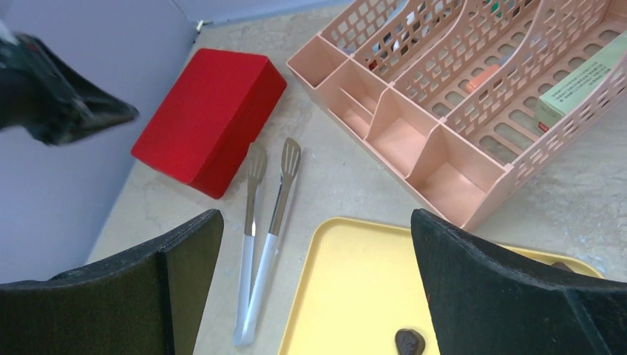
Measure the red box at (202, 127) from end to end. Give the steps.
Physical size ≈ 24.2 cm
Edge pixels: (174, 178), (246, 53)
Size in pixels = √((246 − 174)² + (178 − 53)²) = 144 px
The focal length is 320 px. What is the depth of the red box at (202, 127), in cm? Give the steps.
Depth = focal length × physical size / size in pixels = 320 × 24.2 / 144 = 53.8 cm
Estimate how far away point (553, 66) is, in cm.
38.8
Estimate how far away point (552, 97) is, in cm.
32.1
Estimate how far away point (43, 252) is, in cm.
60.3
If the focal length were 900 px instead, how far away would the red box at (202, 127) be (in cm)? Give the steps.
Depth = focal length × physical size / size in pixels = 900 × 24.2 / 144 = 151.2 cm
